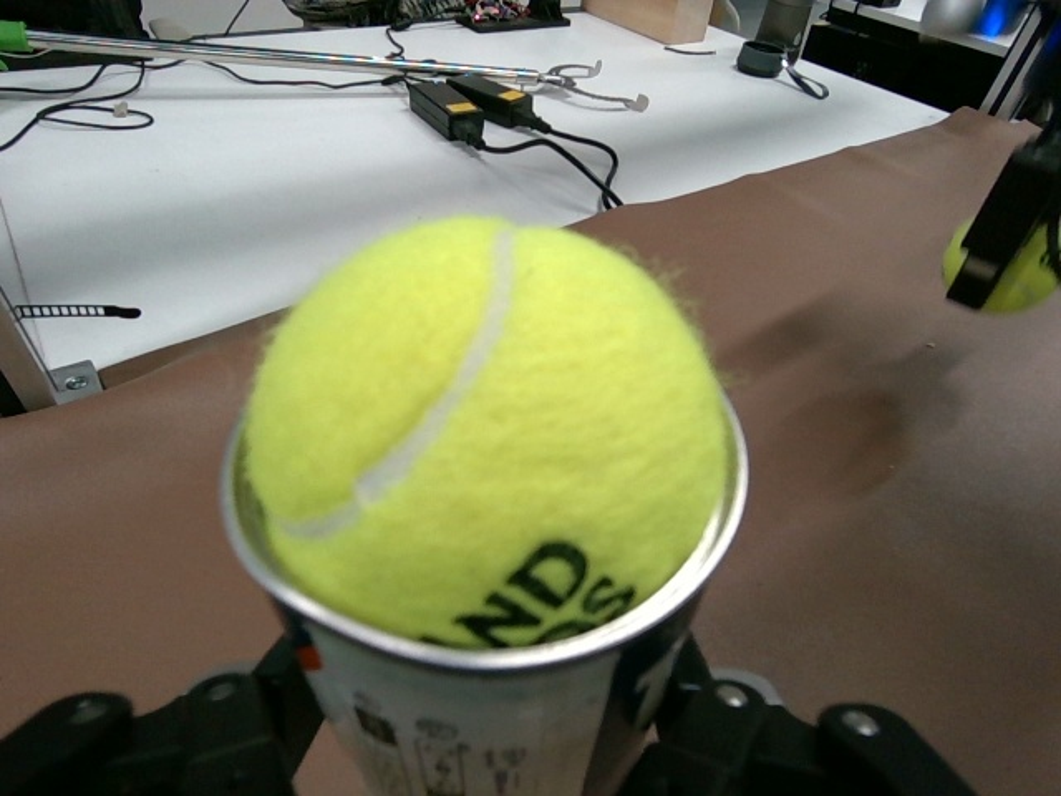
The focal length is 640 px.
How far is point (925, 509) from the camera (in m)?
0.365
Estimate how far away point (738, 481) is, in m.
0.092
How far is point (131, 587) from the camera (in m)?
0.282
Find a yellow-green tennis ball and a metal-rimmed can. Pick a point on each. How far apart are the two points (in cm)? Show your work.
Yellow-green tennis ball: pixel (484, 430), depth ≈ 7.4 cm
Metal-rimmed can: pixel (547, 720), depth ≈ 8.8 cm
Difference across the image ≈ 4.1 cm
Depth difference = 8.8 - 7.4 = 1.4 cm
Distance = sqrt(difference across the image^2 + depth difference^2) = sqrt(4.1^2 + 1.4^2) = 4.3 cm
